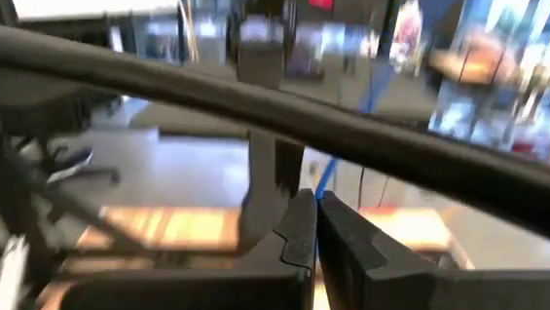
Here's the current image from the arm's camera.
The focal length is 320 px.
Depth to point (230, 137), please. 0.77 m from the camera.
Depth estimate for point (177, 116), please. 0.80 m.
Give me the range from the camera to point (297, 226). The camera is 0.08 m from point (297, 226).
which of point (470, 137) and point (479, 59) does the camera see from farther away Point (470, 137) is further away.
